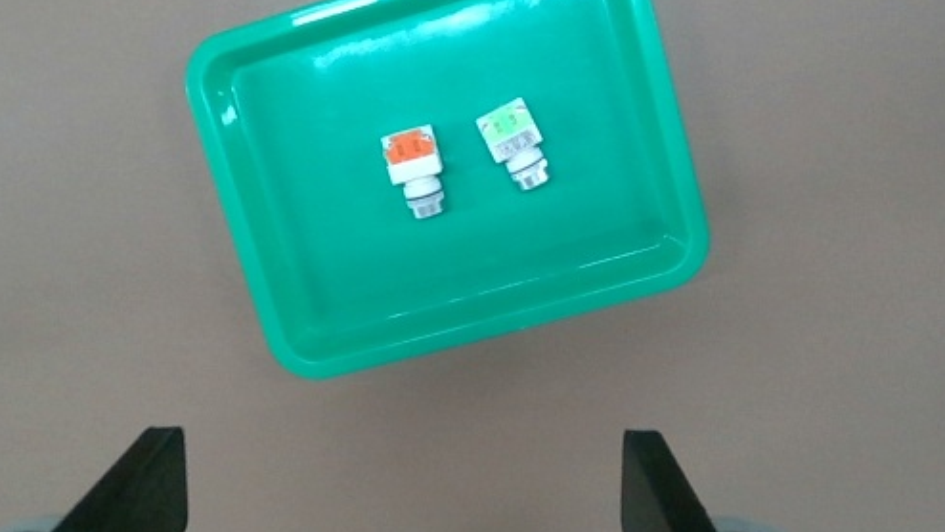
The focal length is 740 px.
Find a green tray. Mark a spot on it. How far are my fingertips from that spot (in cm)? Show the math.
Where the fingertips would meet: pixel (407, 447), depth ≈ 16.4 cm
Green tray: pixel (544, 20), depth ≈ 53.7 cm
Forward = object depth - fingertip depth = 53.7 - 16.4 = 37.3 cm
Right of the fingertips ≈ 7.6 cm
Down from the fingertips ≈ -16.9 cm
Straight-line distance = sqrt(forward^2 + right^2 + down^2) = sqrt(37.3^2 + 7.6^2 + (-16.9)^2) = 41.6 cm
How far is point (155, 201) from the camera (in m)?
0.569
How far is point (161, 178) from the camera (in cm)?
56.7
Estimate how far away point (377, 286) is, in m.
0.568
